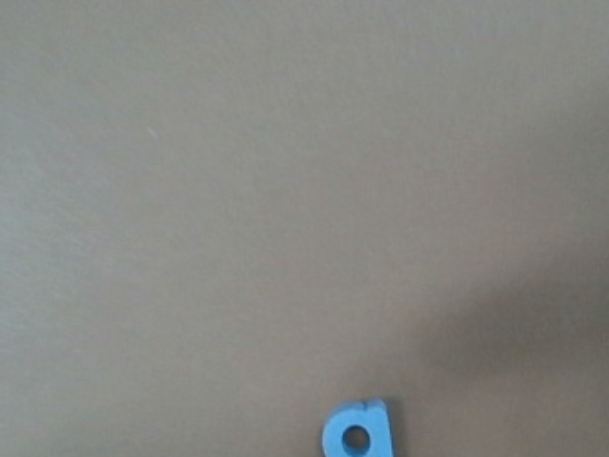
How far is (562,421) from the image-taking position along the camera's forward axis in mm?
241

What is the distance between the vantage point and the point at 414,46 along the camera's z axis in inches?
9.28

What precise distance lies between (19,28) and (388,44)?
120 millimetres

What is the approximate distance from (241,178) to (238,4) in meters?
0.056

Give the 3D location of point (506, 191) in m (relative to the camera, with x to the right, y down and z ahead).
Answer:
(0.069, -0.013, 0.236)

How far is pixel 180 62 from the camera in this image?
0.242m

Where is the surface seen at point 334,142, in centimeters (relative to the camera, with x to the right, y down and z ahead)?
(1.1, -2.9, 24.0)

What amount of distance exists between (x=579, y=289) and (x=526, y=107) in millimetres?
66

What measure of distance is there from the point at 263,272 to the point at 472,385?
0.274 feet

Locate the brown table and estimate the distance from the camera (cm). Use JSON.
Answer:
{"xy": [392, 64], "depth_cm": 23.7}

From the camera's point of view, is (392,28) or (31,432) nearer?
(392,28)

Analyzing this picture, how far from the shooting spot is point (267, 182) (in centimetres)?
24.3

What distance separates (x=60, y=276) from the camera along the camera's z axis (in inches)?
9.89

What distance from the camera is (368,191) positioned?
240 mm

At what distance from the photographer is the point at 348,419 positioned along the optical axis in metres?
0.241

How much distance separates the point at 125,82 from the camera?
0.802 ft
